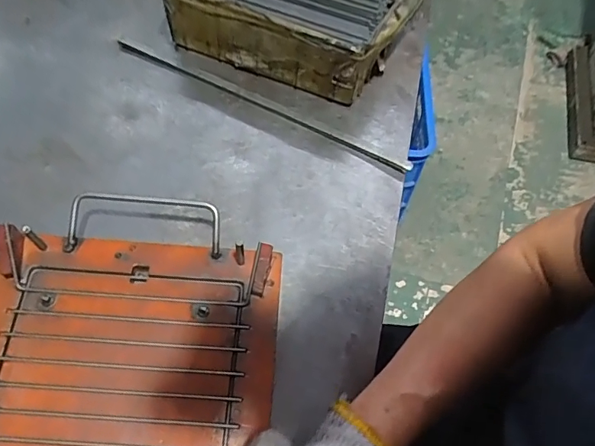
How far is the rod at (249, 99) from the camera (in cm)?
51.2
